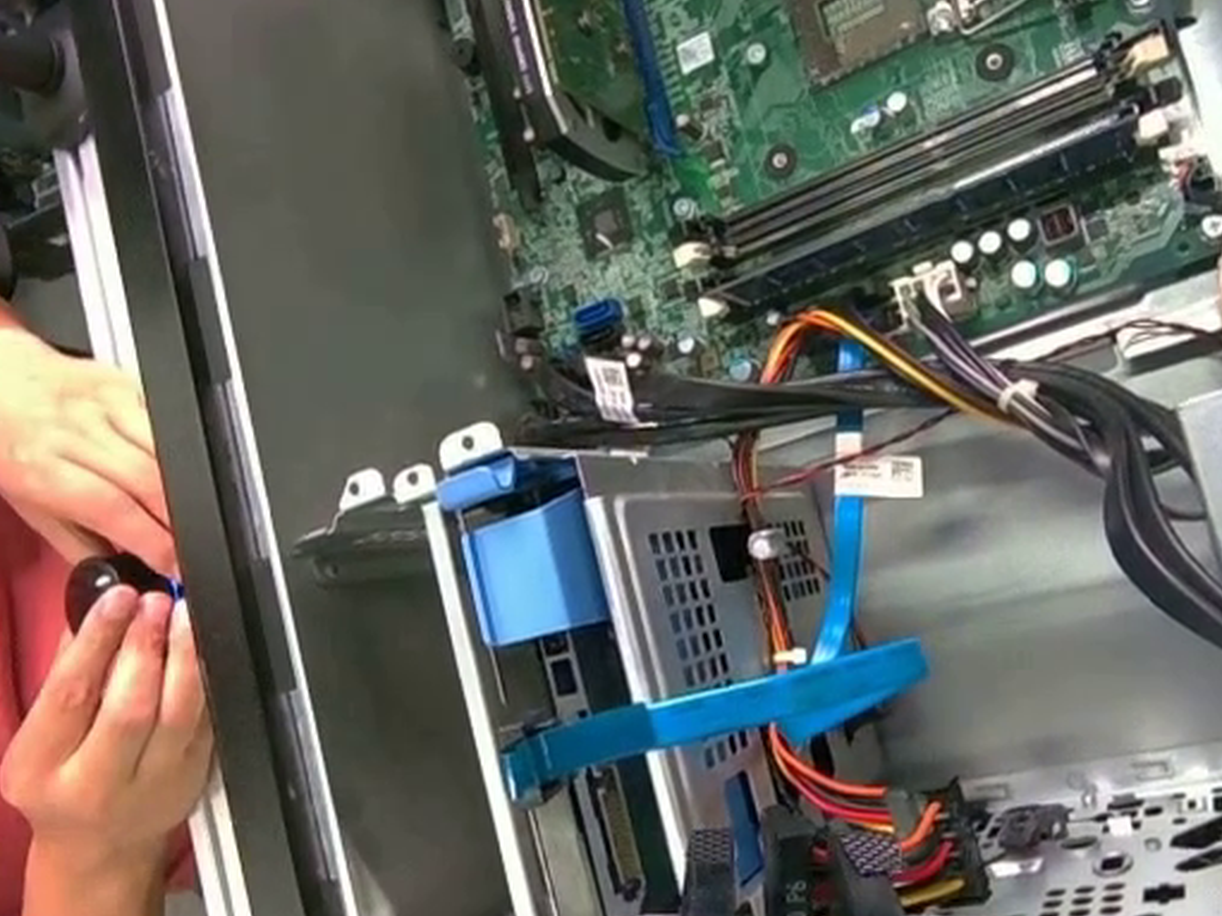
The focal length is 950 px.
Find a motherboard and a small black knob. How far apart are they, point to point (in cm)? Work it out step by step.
Motherboard: at (747, 125), depth ≈ 33.4 cm
Small black knob: at (94, 575), depth ≈ 44.8 cm
Gap in the image plane ≈ 35.1 cm
Depth gap = 44.8 - 33.4 = 11.4 cm
Straight-line distance = √(gap in the image plane² + depth gap²) = √(35.1² + 11.4²) = 36.9 cm
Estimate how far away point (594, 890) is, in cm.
20.5
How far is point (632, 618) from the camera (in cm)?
20.8
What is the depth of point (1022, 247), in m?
0.288
